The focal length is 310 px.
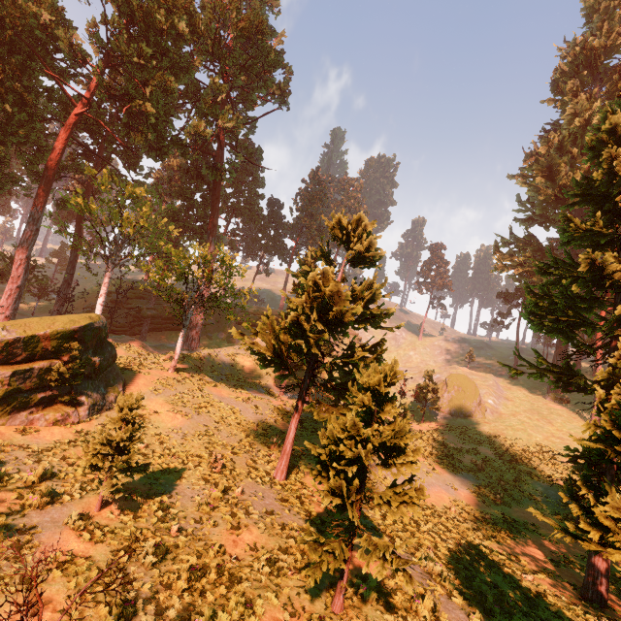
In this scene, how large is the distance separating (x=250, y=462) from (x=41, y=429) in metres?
9.29

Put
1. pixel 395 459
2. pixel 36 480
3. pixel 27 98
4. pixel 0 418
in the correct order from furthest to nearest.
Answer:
pixel 27 98, pixel 0 418, pixel 36 480, pixel 395 459

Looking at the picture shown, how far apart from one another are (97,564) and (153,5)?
38715 millimetres

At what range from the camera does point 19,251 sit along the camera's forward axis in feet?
81.3

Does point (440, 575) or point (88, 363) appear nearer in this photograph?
point (440, 575)

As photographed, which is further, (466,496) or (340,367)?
(466,496)

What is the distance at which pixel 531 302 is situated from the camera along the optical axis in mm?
14875

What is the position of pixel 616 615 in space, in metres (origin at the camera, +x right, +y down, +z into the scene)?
(11.36, 11.33, 11.52)

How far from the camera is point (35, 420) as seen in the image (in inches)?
537

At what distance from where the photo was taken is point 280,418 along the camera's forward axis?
2264 cm

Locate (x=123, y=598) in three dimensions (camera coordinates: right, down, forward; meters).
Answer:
(-4.14, 6.38, 6.88)

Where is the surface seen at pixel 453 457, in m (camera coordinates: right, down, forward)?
(11.75, 12.07, 25.48)

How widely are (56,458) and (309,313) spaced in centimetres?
1122

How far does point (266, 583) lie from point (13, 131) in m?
33.8

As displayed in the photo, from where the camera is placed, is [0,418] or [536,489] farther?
[536,489]

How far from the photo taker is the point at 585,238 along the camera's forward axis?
1595 cm

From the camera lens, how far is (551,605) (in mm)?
10852

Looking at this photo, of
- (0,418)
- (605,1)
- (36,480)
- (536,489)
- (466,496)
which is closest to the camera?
(36,480)

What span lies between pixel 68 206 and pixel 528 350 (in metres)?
89.1

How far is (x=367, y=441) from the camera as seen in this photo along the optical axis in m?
7.80

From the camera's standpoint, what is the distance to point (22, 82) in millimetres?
25297

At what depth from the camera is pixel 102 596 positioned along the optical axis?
22.6 feet

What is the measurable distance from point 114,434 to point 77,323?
18.3ft
